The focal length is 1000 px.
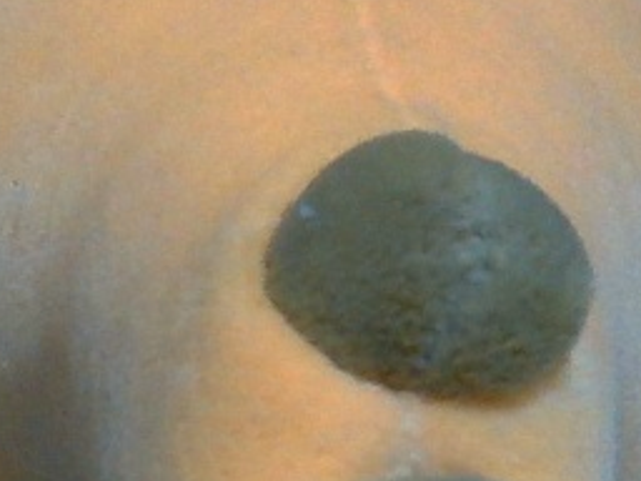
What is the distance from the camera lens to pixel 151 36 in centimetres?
9.7

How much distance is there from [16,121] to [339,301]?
0.05 m

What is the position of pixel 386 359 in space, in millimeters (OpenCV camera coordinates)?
(4, 7, 62)

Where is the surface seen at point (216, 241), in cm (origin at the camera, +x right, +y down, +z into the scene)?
(-0.7, 0.0, 6.9)

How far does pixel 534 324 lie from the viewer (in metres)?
0.06

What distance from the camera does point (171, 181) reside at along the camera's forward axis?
3.17 inches

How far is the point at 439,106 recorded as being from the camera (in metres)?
0.09

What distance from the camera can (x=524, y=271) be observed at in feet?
0.21

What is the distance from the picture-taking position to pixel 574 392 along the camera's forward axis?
69 millimetres

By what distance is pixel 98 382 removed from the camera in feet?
0.25

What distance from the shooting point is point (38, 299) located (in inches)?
3.70

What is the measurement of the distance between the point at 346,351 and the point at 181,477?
0.01 meters

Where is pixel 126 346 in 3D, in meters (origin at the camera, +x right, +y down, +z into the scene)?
(-0.014, 0.008, 0.073)

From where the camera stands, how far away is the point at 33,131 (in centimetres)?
10.1
